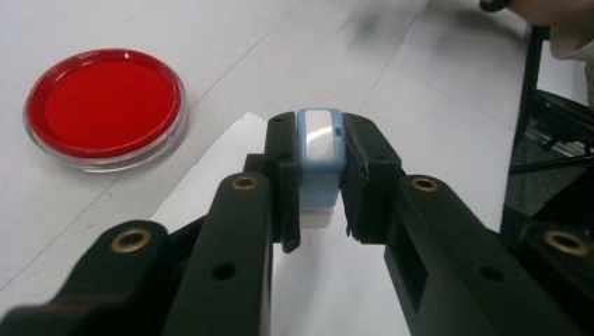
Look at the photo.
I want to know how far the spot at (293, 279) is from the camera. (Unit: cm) 14 centimeters
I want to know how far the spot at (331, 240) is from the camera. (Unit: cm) 16 centimeters
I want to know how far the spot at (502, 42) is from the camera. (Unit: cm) 29 centimeters
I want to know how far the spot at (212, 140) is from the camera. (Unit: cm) 18 centimeters
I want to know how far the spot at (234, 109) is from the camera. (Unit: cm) 19 centimeters
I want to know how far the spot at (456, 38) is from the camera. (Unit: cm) 28 centimeters
